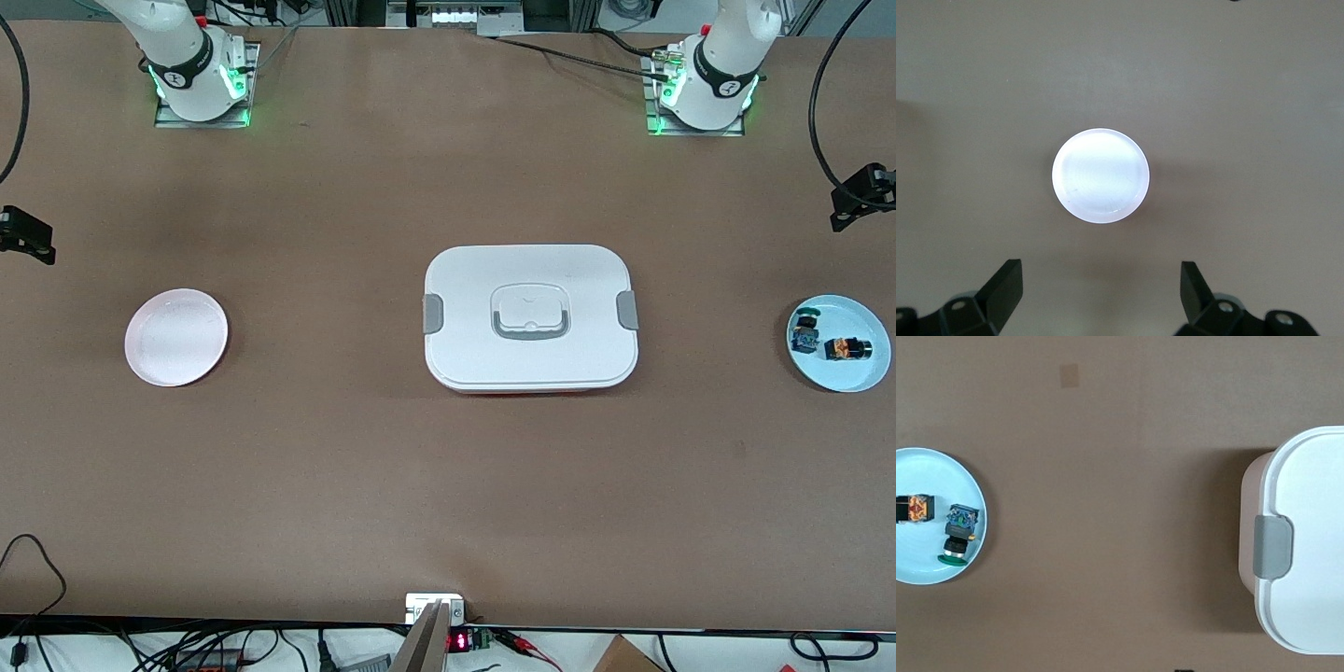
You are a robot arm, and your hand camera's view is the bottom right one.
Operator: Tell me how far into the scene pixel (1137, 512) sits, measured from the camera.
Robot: Approximately 585 millimetres.
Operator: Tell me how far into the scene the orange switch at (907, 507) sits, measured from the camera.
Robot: Approximately 525 millimetres.
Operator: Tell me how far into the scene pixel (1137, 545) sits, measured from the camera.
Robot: Approximately 590 millimetres.
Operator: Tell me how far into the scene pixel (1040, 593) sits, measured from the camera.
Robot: Approximately 586 millimetres.
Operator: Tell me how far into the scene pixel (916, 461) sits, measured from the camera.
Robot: Approximately 551 millimetres.
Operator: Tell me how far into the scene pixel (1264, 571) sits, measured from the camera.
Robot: Approximately 447 millimetres.
